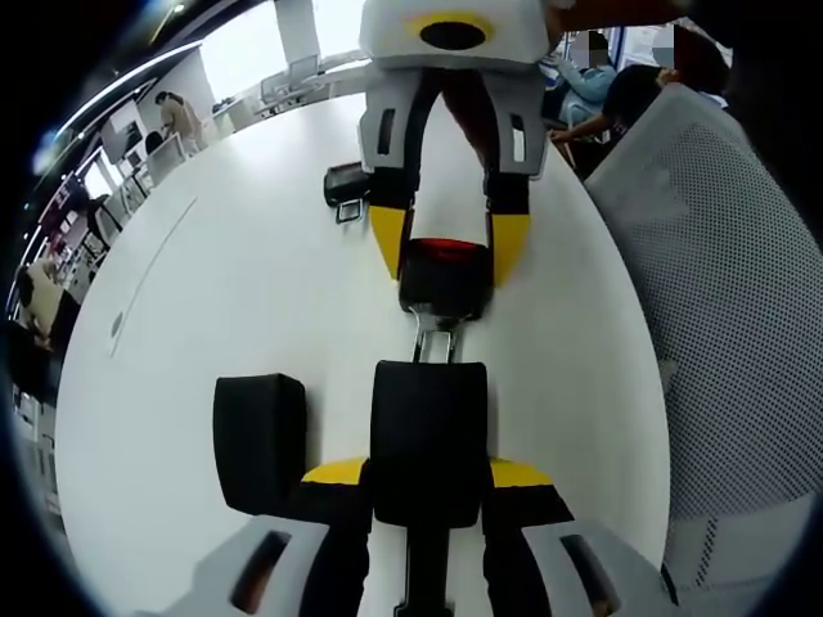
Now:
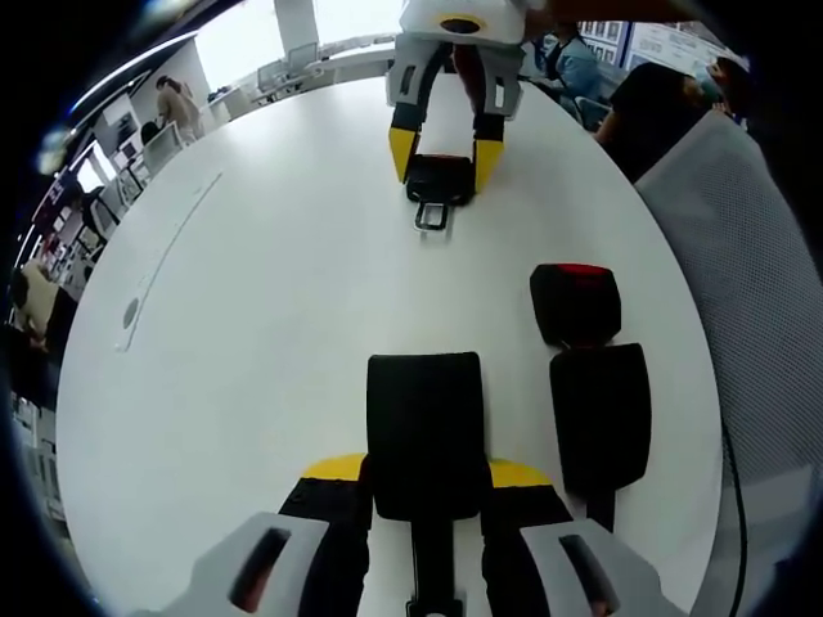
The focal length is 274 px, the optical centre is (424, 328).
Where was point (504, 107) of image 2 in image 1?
moved
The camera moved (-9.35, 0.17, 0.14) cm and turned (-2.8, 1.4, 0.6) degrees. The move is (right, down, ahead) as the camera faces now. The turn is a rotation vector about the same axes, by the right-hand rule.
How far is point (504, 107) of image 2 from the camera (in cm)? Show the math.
Same point in image 1: it moved, so can't triangulate
Depth by eye ≈ 15.0 cm
